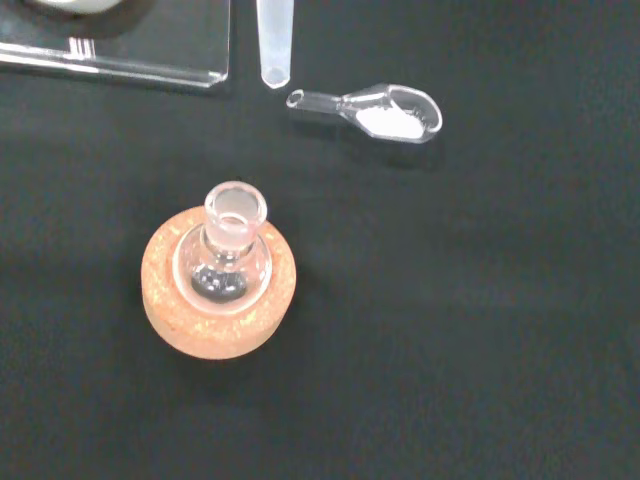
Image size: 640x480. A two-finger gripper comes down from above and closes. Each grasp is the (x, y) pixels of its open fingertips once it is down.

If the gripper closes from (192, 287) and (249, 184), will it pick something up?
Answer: Yes

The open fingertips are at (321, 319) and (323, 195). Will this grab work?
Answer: No

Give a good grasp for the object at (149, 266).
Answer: [[185, 198], [286, 232]]

